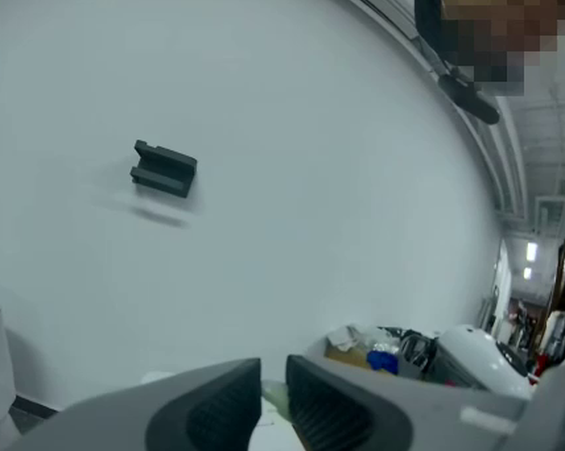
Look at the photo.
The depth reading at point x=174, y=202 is 0.566 m.
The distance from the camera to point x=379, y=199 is 0.891 m.
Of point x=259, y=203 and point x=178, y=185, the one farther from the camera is point x=259, y=203.
